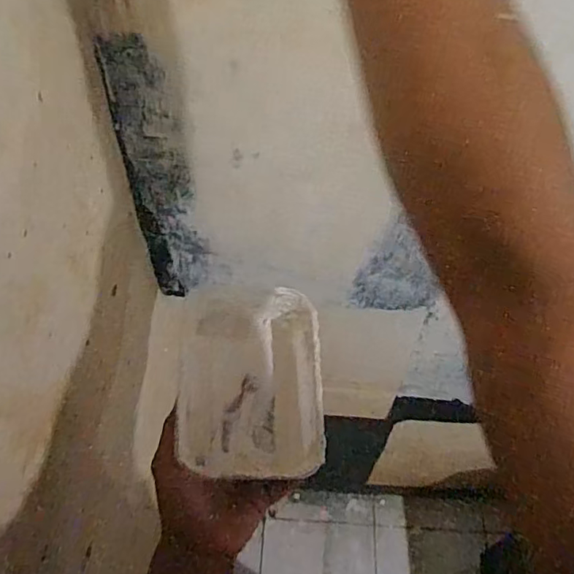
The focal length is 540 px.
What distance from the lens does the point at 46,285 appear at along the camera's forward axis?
0.43 meters

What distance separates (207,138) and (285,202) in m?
0.12

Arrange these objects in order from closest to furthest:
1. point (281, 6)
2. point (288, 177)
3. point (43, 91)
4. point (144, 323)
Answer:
point (43, 91) → point (281, 6) → point (288, 177) → point (144, 323)

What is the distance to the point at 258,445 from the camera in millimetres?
462

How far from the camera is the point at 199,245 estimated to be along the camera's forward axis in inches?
27.27

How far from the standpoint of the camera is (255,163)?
23.18 inches

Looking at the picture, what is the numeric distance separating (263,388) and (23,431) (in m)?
0.20

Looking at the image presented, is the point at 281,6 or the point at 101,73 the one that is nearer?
the point at 281,6

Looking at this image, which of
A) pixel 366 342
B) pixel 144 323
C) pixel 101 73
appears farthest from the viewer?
pixel 366 342

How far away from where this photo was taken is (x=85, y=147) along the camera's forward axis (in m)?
0.49

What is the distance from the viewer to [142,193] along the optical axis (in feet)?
2.06

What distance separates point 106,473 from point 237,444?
18.0 cm

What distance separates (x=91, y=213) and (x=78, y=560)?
0.32 metres

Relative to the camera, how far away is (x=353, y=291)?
0.76 metres

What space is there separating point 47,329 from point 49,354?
21 millimetres

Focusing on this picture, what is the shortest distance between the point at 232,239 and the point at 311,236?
10.0cm

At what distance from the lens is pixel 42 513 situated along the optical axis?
43.8 cm

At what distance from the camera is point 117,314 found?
1.955ft

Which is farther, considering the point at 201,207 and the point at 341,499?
the point at 341,499

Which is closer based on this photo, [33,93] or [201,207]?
[33,93]

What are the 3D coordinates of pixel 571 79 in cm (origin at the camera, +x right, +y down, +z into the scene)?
(25.3, -18.4, 48.0)

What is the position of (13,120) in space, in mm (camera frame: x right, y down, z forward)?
(-185, -113, 366)

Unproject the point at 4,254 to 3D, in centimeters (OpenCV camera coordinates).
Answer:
(-19.0, -2.2, 36.5)
